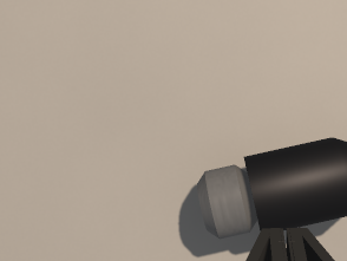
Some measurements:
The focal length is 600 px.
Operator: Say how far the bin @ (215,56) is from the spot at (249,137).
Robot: 2.5 cm
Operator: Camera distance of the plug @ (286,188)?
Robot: 15.2 cm
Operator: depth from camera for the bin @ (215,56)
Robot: 17.3 cm
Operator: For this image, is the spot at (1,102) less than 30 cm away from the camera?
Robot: yes
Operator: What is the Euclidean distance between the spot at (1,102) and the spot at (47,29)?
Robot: 2.4 cm
